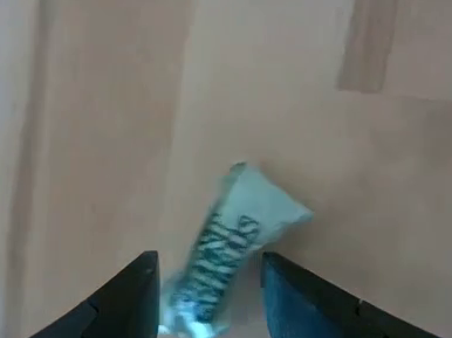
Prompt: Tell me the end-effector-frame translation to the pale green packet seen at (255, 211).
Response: 12 millimetres to the right, then 17 millimetres up, then 1 millimetre forward

